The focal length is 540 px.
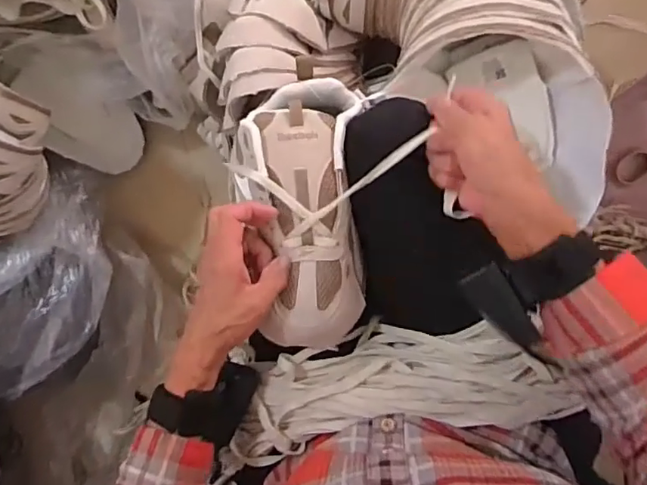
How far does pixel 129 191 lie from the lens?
0.903 m

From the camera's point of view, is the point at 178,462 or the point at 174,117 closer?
the point at 178,462

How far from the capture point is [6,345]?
79.2 centimetres

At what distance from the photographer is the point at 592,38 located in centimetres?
84.4

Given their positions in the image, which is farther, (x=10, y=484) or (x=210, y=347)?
(x=10, y=484)

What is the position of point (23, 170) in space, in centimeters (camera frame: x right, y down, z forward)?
(-38.8, -9.3, 69.3)

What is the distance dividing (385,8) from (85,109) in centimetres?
49.4

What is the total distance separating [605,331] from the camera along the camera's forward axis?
1.195ft

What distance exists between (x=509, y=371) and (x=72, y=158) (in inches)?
27.98

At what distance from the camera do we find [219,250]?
0.445m

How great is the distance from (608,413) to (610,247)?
503 millimetres

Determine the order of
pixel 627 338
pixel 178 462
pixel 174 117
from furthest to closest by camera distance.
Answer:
pixel 174 117 → pixel 178 462 → pixel 627 338

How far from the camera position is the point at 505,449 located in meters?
0.433

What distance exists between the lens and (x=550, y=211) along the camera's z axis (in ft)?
1.227

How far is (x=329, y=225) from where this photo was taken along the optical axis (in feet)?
1.542

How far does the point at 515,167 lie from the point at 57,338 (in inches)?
28.28

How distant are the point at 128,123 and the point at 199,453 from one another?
0.607 m

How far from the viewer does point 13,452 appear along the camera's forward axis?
91.5 centimetres

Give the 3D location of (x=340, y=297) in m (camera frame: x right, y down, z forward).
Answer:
(0.015, 0.049, 0.482)

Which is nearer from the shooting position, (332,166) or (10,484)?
(332,166)

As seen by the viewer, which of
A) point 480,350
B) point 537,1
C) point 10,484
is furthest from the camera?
point 10,484

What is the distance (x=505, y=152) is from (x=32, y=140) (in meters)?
0.596

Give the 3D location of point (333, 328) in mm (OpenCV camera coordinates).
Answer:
(9, 78, 481)
